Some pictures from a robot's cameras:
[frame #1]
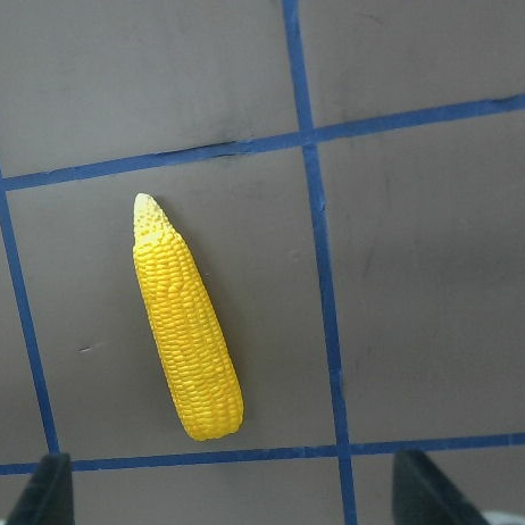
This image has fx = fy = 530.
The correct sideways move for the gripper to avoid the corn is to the right.
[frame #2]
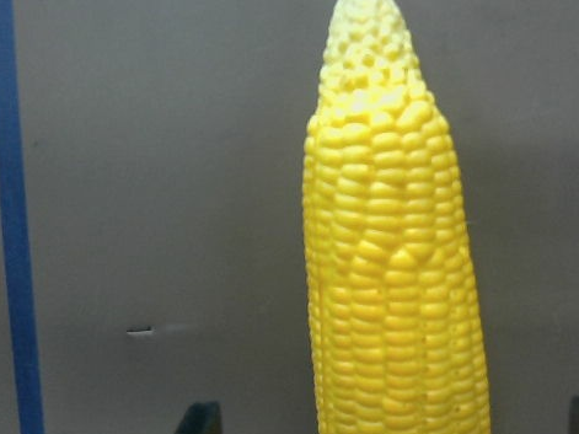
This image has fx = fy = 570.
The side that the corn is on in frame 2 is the right.
